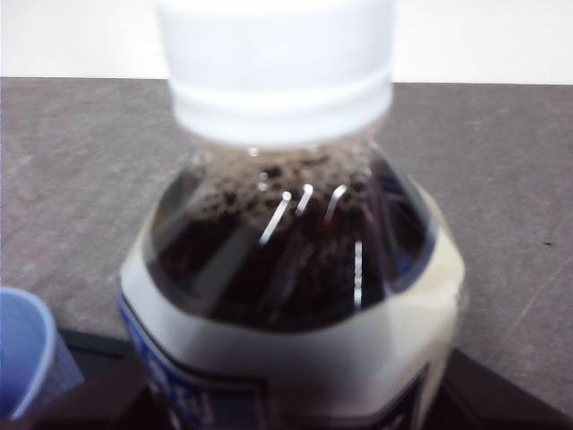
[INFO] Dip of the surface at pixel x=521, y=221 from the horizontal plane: 0°
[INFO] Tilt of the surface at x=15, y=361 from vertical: 13°
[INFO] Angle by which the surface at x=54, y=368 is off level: 85°
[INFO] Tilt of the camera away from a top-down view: 49°
